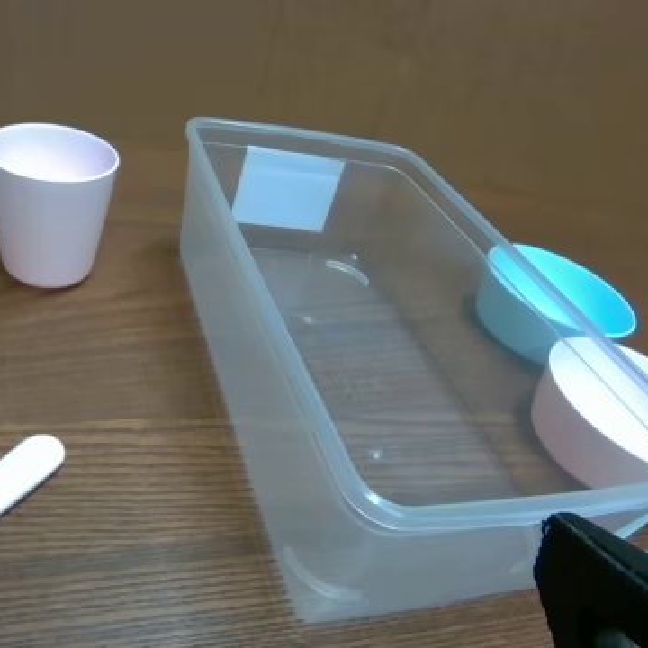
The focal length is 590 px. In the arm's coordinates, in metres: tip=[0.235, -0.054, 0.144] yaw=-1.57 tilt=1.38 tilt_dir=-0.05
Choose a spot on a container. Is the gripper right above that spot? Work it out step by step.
Container: at (407, 479)
Going straight down, the gripper lands: below the image
Offset right in the image ≈ 0.128 m
Offset up in the image ≈ 0.152 m
Image right, in the arm's axes = (cos(yaw), sin(yaw)) = (cos(-1.57), sin(-1.57)) = (0.001, -1.000)
Image up, in the arm's axes = (-sin(yaw), cos(yaw)) = (1.000, 0.001)
Move = offset right × image right + offset up × image up = 0.128 × (0.001, -1.000) + 0.152 × (1.000, 0.001) = (0.152, -0.128) m
Goal = tip + move = (0.235, -0.054) + (0.152, -0.128) = (0.387, -0.182) m
Distance to move = √(0.152² + (-0.128)²) = 0.199 m
Lined up (within 0.02 m)? 0.199 ≥ 0.02, so no
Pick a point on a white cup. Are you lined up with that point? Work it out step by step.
White cup: at (51, 162)
Going straight down, the gripper lands: below the image
Offset right in the image ≈ -0.113 m
Offset up in the image ≈ 0.304 m
Image right, in the arm's axes = (cos(yaw), sin(yaw)) = (cos(-1.57), sin(-1.57)) = (0.001, -1.000)
Image up, in the arm's axes = (-sin(yaw), cos(yaw)) = (1.000, 0.001)
Move = offset right × image right + offset up × image up = -0.113 × (0.001, -1.000) + 0.304 × (1.000, 0.001) = (0.304, 0.113) m
Goal = tip + move = (0.235, -0.054) + (0.304, 0.113) = (0.539, 0.059) m
Distance to move = √(0.304² + 0.113²) = 0.324 m
Lined up (within 0.02 m)? 0.324 ≥ 0.02, so no
